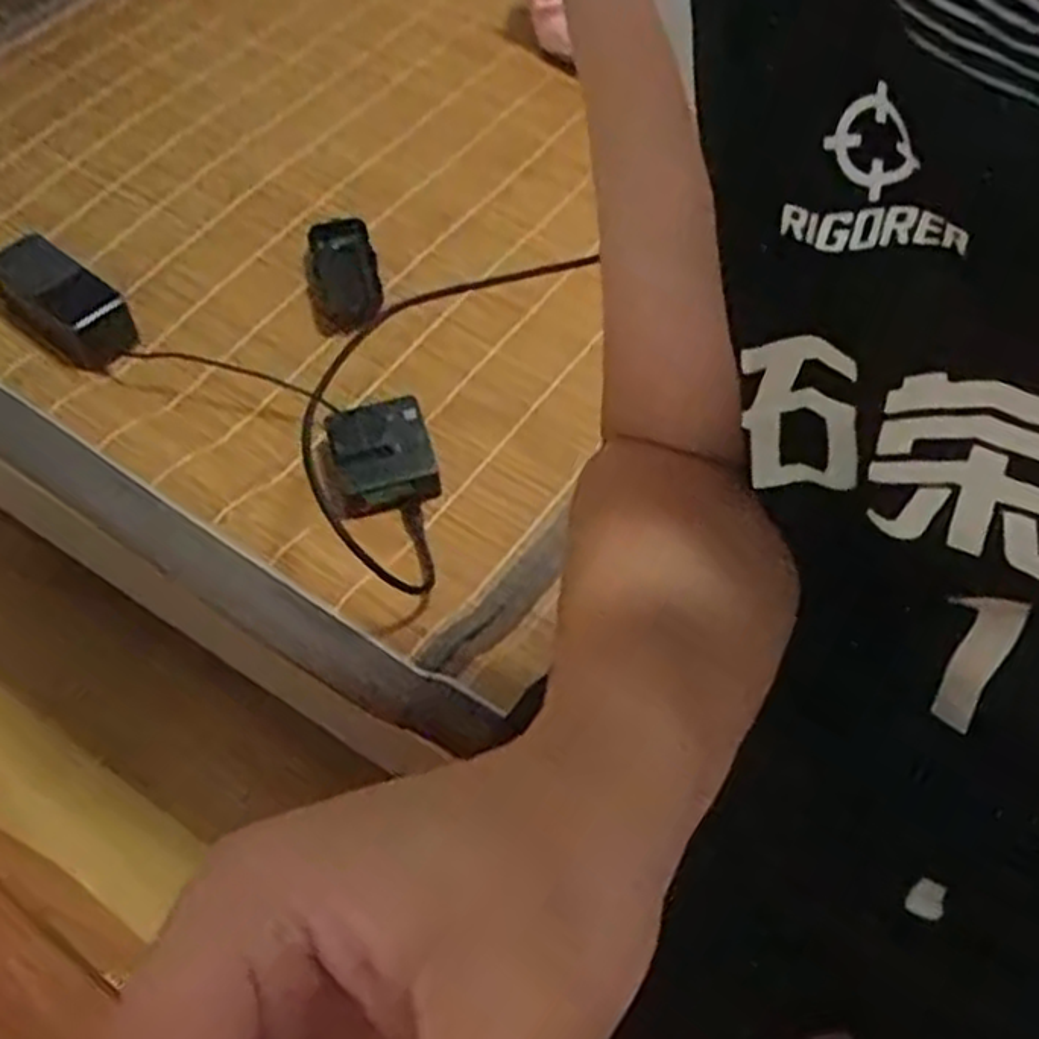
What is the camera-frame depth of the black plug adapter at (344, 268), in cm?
86.3
